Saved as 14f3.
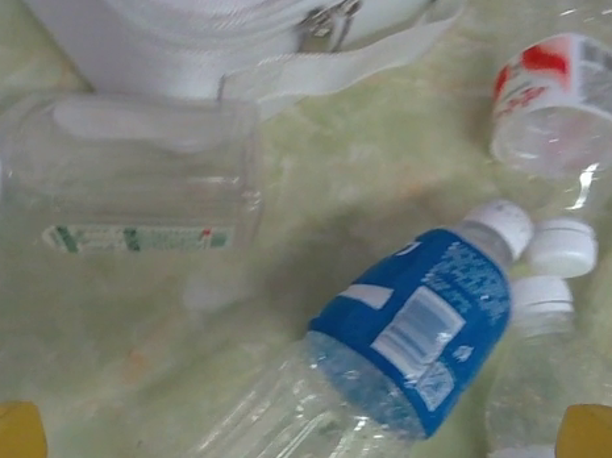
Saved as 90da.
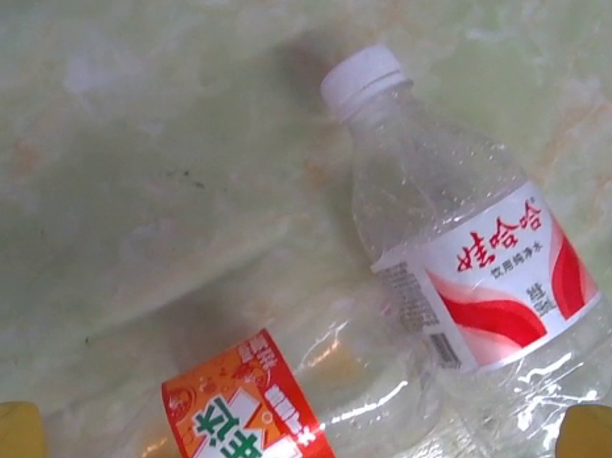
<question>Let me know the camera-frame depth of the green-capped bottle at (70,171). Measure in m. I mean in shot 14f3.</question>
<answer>0.196</answer>
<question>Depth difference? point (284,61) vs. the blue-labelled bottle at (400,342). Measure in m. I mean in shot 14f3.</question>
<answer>0.041</answer>
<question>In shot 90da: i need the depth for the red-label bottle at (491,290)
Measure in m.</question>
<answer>0.171</answer>
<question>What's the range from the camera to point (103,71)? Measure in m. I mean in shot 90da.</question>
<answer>0.221</answer>
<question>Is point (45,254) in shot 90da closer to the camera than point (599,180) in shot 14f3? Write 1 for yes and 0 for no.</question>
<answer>1</answer>
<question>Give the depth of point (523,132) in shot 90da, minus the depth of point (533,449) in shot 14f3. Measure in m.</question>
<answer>0.047</answer>
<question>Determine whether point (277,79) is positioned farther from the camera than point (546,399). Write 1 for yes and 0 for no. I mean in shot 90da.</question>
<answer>1</answer>
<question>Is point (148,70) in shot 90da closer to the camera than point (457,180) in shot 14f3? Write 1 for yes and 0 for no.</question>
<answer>1</answer>
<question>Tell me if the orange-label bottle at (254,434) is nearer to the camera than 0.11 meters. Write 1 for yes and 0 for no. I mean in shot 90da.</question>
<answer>0</answer>
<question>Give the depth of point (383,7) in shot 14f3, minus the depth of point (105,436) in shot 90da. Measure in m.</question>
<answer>0.051</answer>
